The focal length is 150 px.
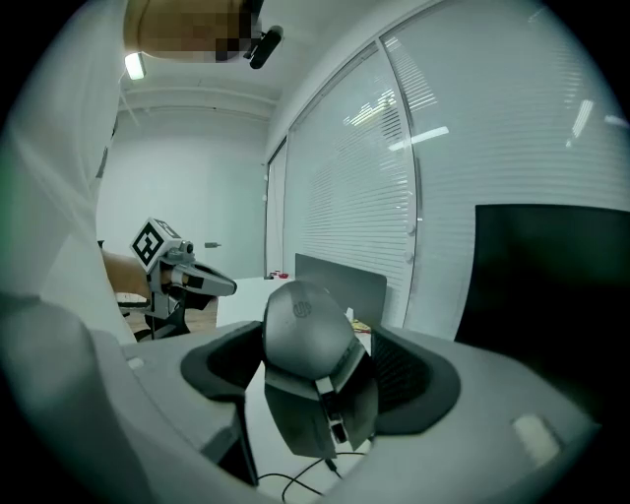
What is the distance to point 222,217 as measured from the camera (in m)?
2.053

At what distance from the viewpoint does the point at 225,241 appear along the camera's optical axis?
211.0 cm

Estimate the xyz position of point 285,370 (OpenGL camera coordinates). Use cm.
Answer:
(-1.8, -7.3, -7.5)

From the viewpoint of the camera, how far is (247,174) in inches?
86.07

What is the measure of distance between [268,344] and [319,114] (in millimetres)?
1509

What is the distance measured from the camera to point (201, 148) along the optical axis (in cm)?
175.1

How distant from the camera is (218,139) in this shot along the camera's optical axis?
186.5cm

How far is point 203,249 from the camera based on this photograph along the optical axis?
6.357 ft

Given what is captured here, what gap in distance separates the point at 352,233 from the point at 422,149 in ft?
1.565

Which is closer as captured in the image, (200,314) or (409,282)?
(409,282)

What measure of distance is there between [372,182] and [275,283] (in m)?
1.048

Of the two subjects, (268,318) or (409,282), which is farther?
(409,282)

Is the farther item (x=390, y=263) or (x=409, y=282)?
(x=390, y=263)

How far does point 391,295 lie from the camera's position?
21.29 inches

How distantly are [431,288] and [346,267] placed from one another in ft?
1.233

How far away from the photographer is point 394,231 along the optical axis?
537 mm

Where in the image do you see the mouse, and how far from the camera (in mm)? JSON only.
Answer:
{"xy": [300, 335], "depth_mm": 89}

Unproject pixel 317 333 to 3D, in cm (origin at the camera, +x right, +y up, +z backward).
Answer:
(0.1, -5.5, -9.1)
